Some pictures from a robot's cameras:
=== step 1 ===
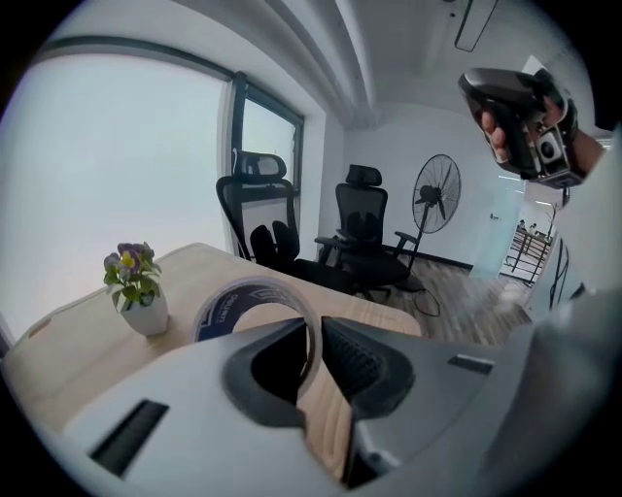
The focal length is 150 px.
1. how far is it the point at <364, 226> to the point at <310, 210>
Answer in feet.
approx. 2.2 feet
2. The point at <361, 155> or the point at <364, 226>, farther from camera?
the point at <361, 155>
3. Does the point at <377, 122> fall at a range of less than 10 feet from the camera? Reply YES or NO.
YES
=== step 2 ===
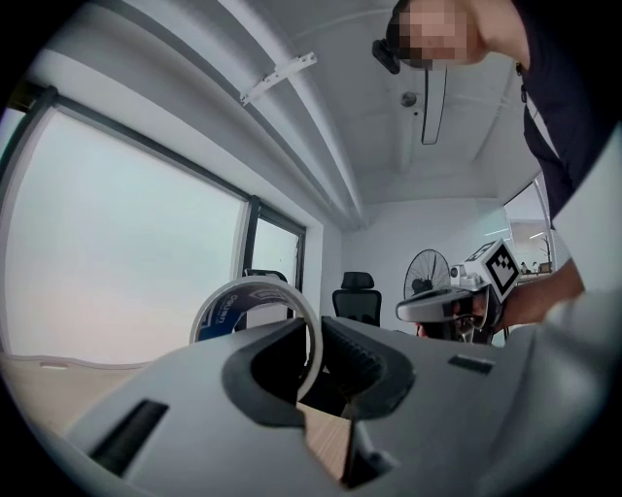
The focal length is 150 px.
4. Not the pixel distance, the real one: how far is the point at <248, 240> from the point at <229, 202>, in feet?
approx. 1.1 feet
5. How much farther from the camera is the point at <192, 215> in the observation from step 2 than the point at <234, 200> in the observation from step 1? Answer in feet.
0.5 feet
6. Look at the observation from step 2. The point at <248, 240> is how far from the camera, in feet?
approx. 3.6 feet
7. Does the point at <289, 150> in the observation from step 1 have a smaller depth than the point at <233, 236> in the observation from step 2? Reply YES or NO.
NO
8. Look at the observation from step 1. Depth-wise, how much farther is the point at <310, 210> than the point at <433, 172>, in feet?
approx. 2.2 feet
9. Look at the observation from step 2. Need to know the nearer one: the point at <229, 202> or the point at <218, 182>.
the point at <218, 182>
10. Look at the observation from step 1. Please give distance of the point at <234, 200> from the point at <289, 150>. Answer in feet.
approx. 3.5 feet
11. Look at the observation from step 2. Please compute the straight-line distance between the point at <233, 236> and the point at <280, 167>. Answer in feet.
approx. 2.2 feet
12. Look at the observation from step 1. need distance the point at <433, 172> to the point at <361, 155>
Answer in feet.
approx. 4.4 feet
